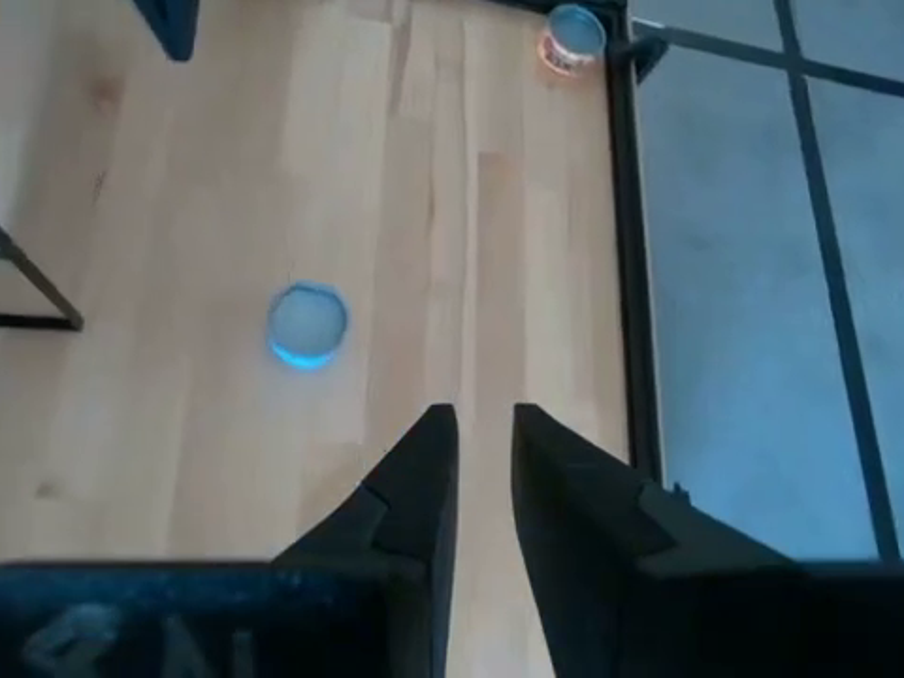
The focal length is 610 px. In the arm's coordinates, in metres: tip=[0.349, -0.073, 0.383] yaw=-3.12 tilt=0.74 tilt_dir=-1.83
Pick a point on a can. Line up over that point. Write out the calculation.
Can: at (307, 324)
Spot straight below the gripper: (309, 523)
Gap right in the image ≈ -0.012 m
Gap up in the image ≈ 0.152 m
Image right, in the arm's axes = (cos(yaw), sin(yaw)) = (cos(-3.12), sin(-3.12)) = (-1.000, -0.022)
Image up, in the arm's axes = (-sin(yaw), cos(yaw)) = (0.022, -1.000)
Move = gap right · image right + gap up · image up = -0.012 · (-1.000, -0.022) + 0.152 · (0.022, -1.000) = (0.015, -0.152) m
Target = tip + move = (0.349, -0.073) + (0.015, -0.152) = (0.364, -0.225) m
Length of the move = √(0.015² + (-0.152)²) = 0.153 m
Lined up already (within 0.02 m)? 0.153 ≥ 0.02, so no
